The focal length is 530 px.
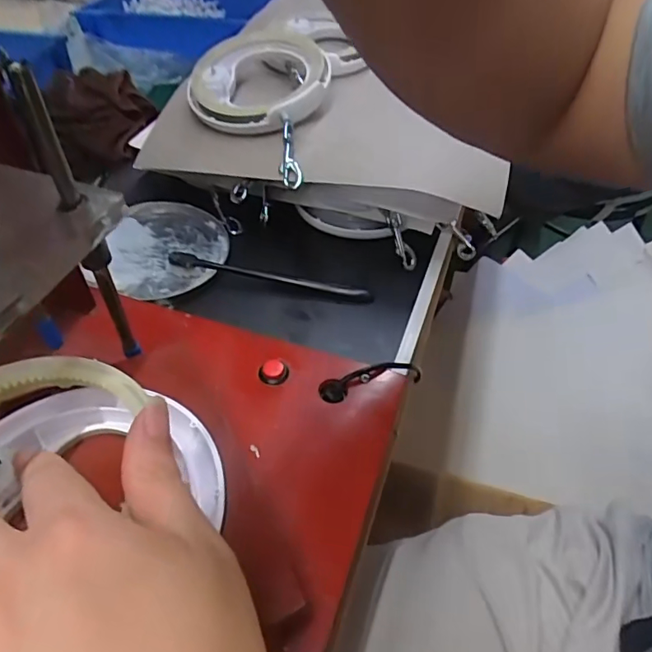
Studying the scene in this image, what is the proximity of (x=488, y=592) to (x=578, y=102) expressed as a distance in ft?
1.131

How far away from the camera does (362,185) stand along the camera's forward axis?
0.426 metres

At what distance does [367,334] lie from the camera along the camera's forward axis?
41.8cm

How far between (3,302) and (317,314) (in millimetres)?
251

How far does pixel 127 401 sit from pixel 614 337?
860 mm

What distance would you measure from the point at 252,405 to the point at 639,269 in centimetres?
79.7

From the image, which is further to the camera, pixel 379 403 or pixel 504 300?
pixel 504 300

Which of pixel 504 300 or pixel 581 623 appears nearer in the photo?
pixel 581 623

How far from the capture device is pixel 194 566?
6.53 inches

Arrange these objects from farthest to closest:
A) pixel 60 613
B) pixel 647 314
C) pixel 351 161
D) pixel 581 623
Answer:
pixel 647 314 > pixel 351 161 > pixel 581 623 > pixel 60 613

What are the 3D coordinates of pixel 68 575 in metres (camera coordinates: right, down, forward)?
(-0.075, 0.073, 0.153)

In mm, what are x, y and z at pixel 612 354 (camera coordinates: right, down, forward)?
(482, 48, 889)

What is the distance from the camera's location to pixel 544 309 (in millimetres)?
968

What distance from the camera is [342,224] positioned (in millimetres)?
484

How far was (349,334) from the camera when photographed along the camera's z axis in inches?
16.37

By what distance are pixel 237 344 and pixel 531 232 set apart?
1154 mm

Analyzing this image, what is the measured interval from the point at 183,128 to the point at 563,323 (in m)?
0.744

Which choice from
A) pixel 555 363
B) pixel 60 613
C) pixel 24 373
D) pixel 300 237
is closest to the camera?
pixel 60 613

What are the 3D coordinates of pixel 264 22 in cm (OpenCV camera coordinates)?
(-5.8, -28.8, 49.8)

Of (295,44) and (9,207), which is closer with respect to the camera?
(9,207)

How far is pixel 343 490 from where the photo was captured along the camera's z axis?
0.954 feet

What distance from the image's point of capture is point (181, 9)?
82.9 centimetres

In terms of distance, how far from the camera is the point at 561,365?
940 millimetres
